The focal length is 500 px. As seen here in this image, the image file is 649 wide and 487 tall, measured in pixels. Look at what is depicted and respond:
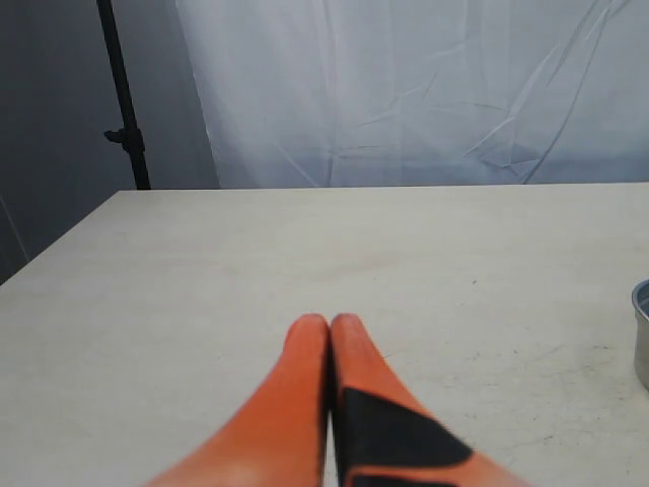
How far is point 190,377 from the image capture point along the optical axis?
0.40 metres

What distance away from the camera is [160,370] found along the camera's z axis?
407 mm

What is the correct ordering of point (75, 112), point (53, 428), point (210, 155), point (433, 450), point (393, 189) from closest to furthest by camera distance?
1. point (433, 450)
2. point (53, 428)
3. point (393, 189)
4. point (210, 155)
5. point (75, 112)

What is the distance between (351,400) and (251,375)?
0.33 metres

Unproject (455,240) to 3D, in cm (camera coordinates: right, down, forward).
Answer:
(14.8, 2.2, 55.6)

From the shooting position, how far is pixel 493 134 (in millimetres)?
723

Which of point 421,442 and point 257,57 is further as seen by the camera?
point 257,57

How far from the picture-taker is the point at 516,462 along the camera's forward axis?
31.3 centimetres

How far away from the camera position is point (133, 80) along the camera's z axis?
29.81 inches

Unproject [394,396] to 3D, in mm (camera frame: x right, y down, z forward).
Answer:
(12, 28, 81)

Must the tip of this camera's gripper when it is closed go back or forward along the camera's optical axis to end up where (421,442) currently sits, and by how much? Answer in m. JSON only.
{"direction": "back", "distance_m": 0.052}

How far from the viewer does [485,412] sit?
0.35m

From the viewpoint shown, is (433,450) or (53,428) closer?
(433,450)

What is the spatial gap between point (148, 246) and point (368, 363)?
0.55 meters

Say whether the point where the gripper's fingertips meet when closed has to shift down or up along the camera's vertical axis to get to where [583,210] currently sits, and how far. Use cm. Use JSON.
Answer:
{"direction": "up", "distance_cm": 4.4}

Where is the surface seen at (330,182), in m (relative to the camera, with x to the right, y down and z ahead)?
(0.011, -0.062, 0.794)

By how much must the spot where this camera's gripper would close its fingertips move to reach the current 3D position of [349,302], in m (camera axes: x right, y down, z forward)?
(0.023, 0.045, 0.348)

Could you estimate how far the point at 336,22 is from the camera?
675mm

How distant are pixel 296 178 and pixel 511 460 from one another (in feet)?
1.82

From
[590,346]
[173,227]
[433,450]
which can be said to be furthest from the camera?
[173,227]

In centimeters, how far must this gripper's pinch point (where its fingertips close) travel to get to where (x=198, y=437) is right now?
27.1

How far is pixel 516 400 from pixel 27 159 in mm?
1211

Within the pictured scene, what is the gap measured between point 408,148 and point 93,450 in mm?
562

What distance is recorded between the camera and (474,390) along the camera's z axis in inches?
14.40

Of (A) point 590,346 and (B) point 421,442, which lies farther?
(A) point 590,346

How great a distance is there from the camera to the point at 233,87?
738 mm

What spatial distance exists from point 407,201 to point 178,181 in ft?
1.29
